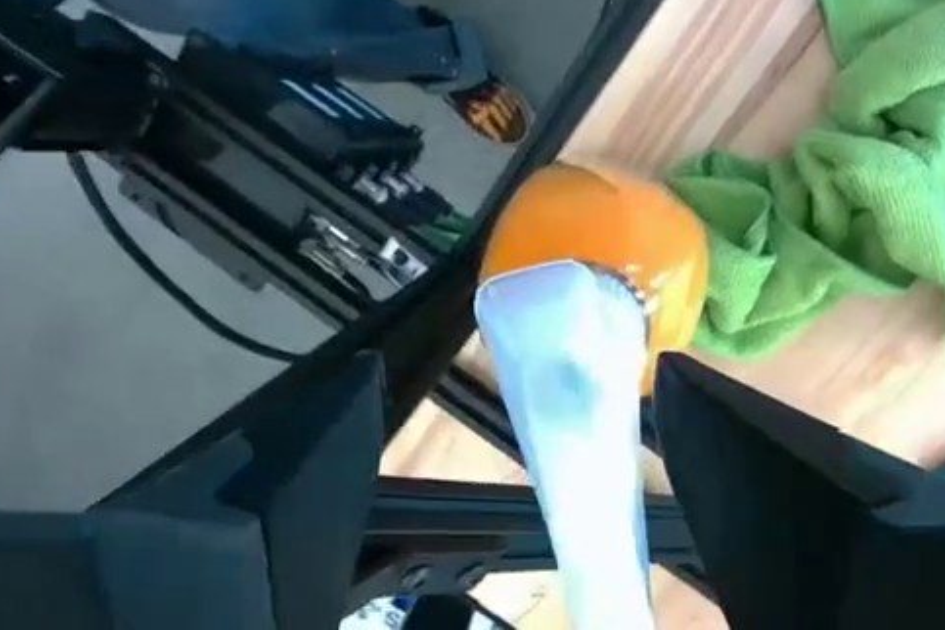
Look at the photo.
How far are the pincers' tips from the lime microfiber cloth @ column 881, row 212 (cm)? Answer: 23 cm.
